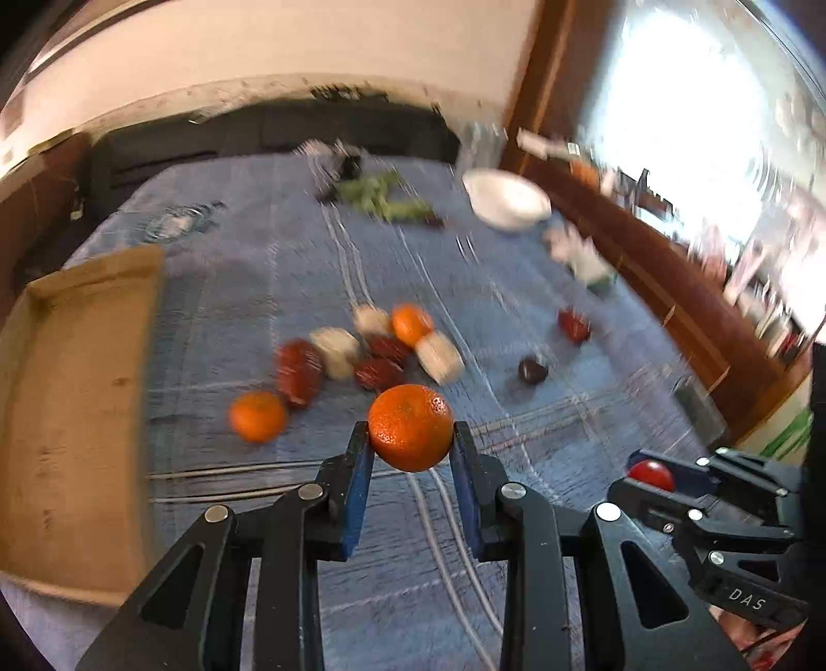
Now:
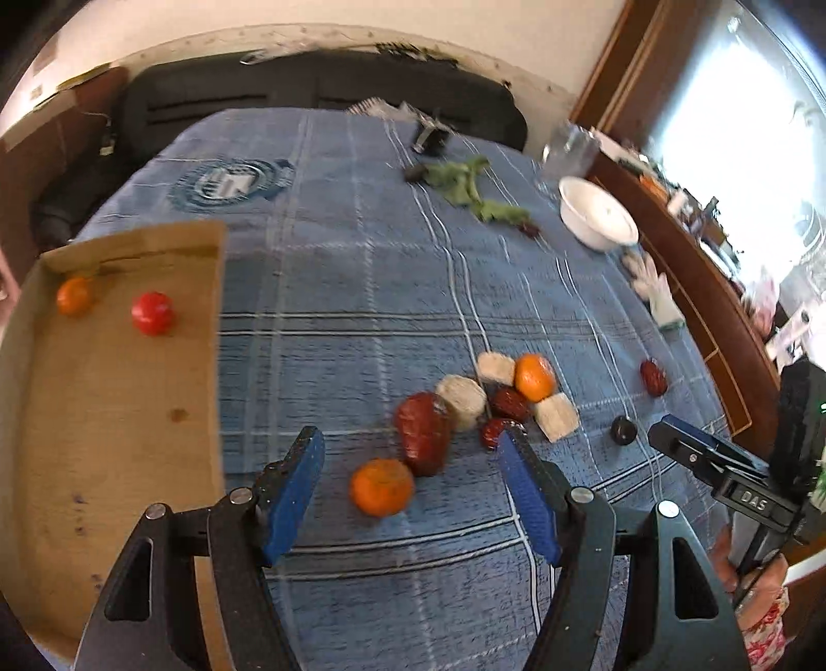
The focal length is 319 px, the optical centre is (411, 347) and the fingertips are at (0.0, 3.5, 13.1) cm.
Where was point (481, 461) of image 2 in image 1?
[360, 401]
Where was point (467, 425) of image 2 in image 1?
[339, 367]
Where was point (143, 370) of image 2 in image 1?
[98, 357]
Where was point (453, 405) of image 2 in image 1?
[322, 350]
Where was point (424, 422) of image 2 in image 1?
[294, 365]
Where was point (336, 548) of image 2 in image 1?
[215, 471]
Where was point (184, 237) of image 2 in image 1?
[131, 261]
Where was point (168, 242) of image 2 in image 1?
[120, 266]
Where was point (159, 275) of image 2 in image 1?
[114, 293]
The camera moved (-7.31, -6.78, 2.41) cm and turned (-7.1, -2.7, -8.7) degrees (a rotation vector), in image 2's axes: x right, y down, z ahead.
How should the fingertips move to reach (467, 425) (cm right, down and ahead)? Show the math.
In image 1: (339, 367)
Lens distortion: small
With the camera's turn undone = (339, 367) rotated by (7.1, 2.7, 8.7) degrees = (355, 318)
Shift in x = 355 - 467 = -112 px
Pixels from centre = 355 - 411 = -56 px
Depth = (focal length × move right - pixels from centre × move ahead) / shift = (319 × (-7.31) - (-56) × 2.41) / (-112) = (-2331.89 - (-134.96)) / (-112) = -2196.93 / (-112) = 19.6 cm
Right of the camera = (x - centre x) × depth / focal length = (467 - 411) × 19.6 / 319 = 3.4 cm
Down from the camera = (y - centre y) × depth / focal length = (425 - 347) × 19.6 / 319 = 4.8 cm
Offset = (right, down, depth) - fingertips = (3.4, 4.8, 19.6) - (0.0, 3.5, 13.1) = (3.4, 1.3, 6.5) cm
Would the fingertips close on that exact spot? no
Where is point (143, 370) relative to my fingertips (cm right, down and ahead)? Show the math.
In image 1: (98, 357)
Lens distortion: too large to triangulate
Depth by eye ≈ 15.2 cm
Right of the camera ≈ -17.5 cm
Down from the camera ≈ 1.5 cm
Offset = (right, down, depth) - fingertips = (-17.5, 1.5, 15.2) - (0.0, 3.5, 13.1) = (-17.5, -2.0, 2.1) cm
Would the fingertips close on that exact spot? no
